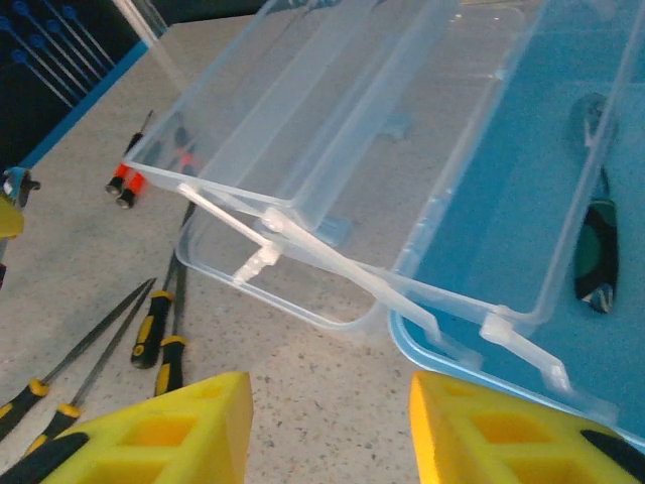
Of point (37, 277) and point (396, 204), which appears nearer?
point (396, 204)

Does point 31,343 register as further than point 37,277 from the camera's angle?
No

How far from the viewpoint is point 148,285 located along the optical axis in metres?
0.339

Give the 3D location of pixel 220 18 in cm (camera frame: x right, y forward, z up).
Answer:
(-16.8, 63.1, 36.7)

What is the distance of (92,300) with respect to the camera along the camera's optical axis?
14.04 inches

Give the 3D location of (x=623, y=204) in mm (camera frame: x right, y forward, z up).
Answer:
(179, 233, 25)

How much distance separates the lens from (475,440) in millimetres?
61

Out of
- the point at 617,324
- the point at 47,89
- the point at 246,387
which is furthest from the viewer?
the point at 47,89

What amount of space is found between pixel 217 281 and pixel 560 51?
12.04 inches

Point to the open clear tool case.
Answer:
(333, 131)

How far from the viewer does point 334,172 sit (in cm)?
16.1

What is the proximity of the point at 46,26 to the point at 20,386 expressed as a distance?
56.8 centimetres

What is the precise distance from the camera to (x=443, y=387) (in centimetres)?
8.0

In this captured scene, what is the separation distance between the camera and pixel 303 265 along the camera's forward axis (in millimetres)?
295

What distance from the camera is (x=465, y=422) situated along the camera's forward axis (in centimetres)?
6.6

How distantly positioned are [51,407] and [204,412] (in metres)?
0.316

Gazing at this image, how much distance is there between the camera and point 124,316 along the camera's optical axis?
1.087 feet

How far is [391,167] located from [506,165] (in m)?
0.085
